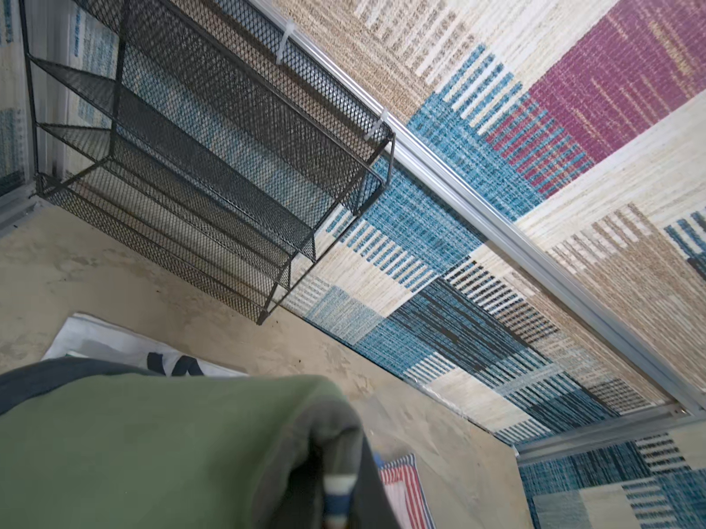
What distance is the spot at [586, 301] from the camera at (cm)? Round it. Reply in plain English.
Answer:
That's 48 centimetres.
What distance is the spot at [475, 243] from the camera at (cm)? Round it. Reply in plain English.
Answer:
That's 48 centimetres.
What distance is the spot at [443, 53] from the camera at (cm)? Round it. Reply in plain English.
Answer:
That's 33 centimetres.
What distance is the spot at [201, 325] from the camera at (cm)? Round it. Reply in plain English.
Answer:
That's 48 centimetres.
What distance is the spot at [450, 174] from the camera at (cm)? Round it. Reply in plain English.
Answer:
That's 38 centimetres.
What distance is the spot at [578, 328] from the camera at (cm)? Round it. Reply in plain English.
Answer:
That's 57 centimetres.
